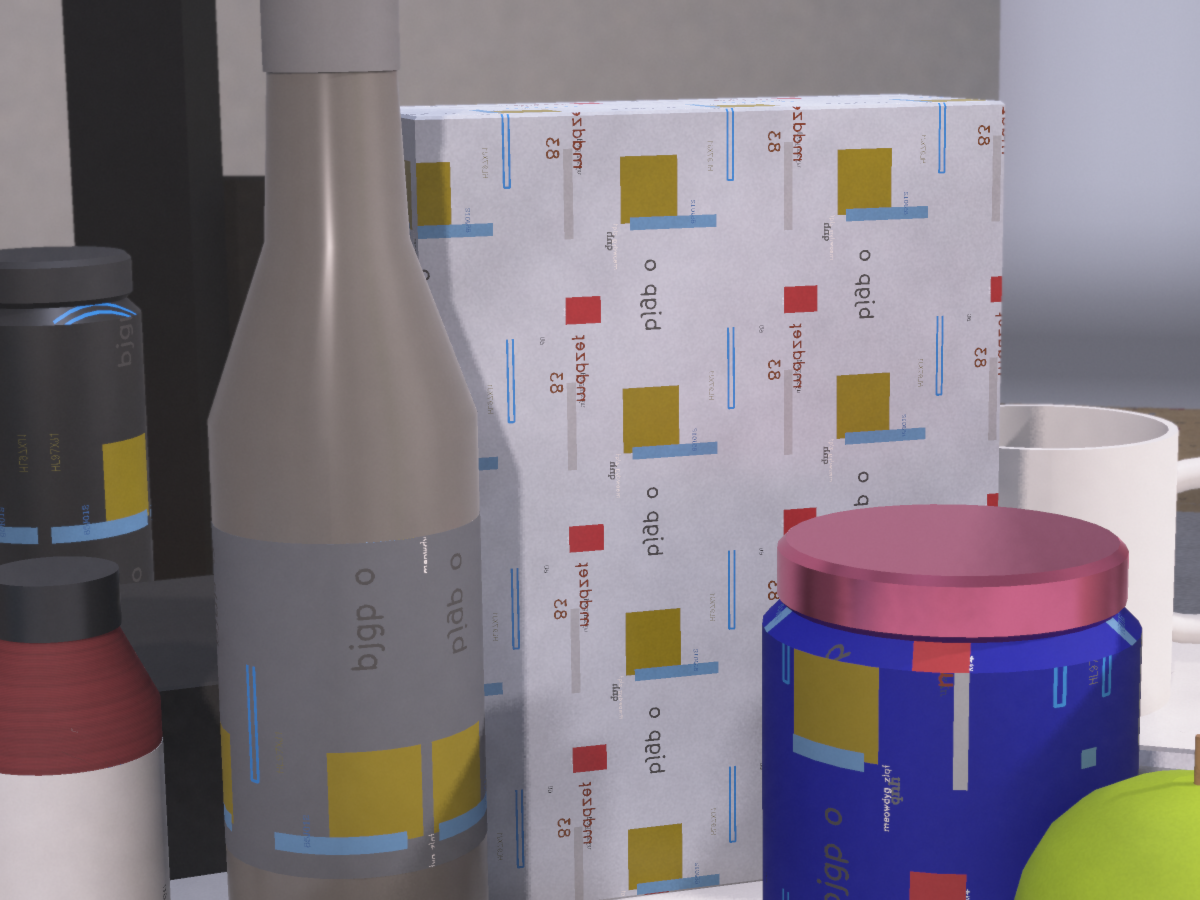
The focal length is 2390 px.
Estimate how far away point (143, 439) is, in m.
0.80
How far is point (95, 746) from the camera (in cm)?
53.3
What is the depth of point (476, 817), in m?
0.54
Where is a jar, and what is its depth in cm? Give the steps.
Position in the image: (939, 697)
Opposite edges: (762, 702), (1140, 702)
Span in pixels = 1140 − 762 = 378 px
Physical span ≈ 8.5 cm
Distance = focal length × physical span ÷ span in pixels = 2390 × 8.5 ÷ 378 = 53.7 cm
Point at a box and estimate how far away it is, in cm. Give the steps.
Position in the image: (689, 426)
Opposite edges: (702, 99), (721, 885)
Span in pixels = √((721 − 702)² + (885 − 99)²) = 786 px
Physical span ≈ 20.4 cm
Distance = focal length × physical span ÷ span in pixels = 2390 × 20.4 ÷ 786 = 62.0 cm
